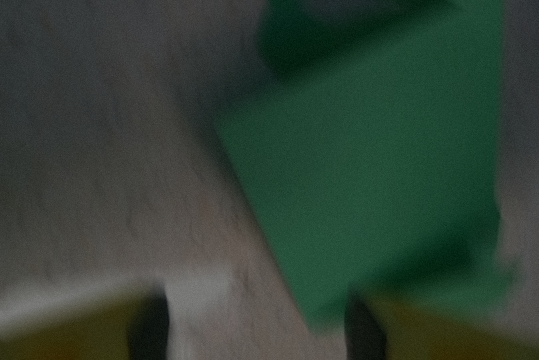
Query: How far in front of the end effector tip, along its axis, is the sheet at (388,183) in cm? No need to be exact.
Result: 6 centimeters
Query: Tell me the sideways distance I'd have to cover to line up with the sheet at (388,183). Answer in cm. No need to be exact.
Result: Right by 4 centimeters
